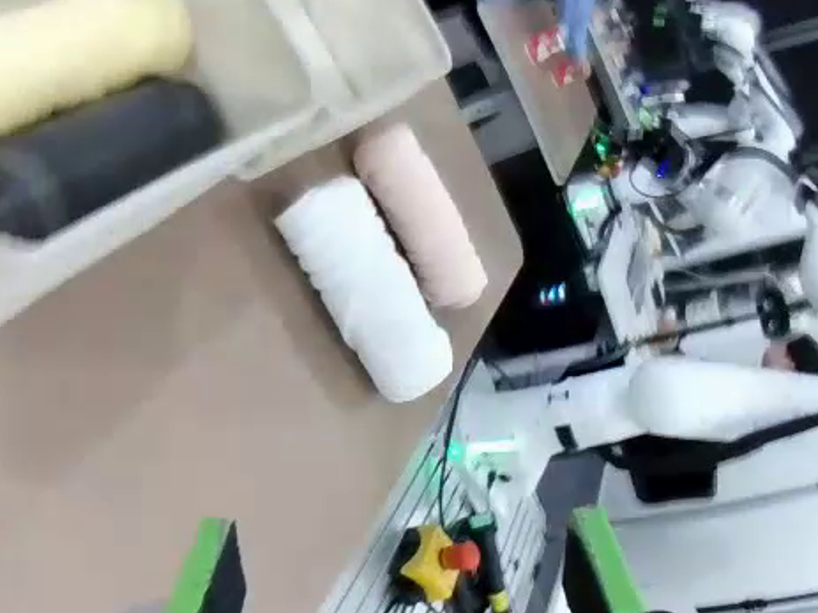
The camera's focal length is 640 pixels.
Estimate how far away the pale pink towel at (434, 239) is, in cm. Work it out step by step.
Physical size ≈ 21.7 cm
Endpoints: (376, 132), (470, 305)
Size in pixels = √((470 − 376)² + (305 − 132)²) = 197 px
Depth = focal length × physical size / size in pixels = 640 × 21.7 / 197 = 70.5 cm
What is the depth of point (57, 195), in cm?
29.1
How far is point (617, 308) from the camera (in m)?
2.062
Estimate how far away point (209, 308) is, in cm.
47.0
